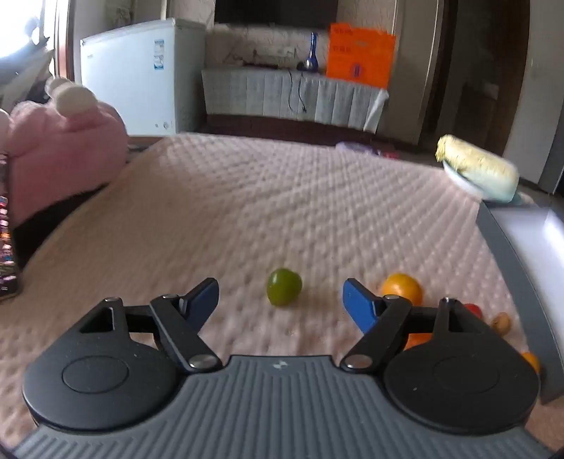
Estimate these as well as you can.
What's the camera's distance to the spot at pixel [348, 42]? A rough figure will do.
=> 1337 mm.
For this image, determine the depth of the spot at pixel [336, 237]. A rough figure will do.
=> 244 mm.
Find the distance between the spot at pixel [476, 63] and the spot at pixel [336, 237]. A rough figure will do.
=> 3841 mm.
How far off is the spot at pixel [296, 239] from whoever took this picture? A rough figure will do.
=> 235 mm.
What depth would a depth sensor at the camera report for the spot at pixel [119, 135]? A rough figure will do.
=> 298 mm.
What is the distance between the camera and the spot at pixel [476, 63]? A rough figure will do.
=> 2261 mm.
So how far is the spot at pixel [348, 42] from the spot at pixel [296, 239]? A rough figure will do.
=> 1636 mm.
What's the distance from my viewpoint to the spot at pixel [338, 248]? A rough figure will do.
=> 235 mm.
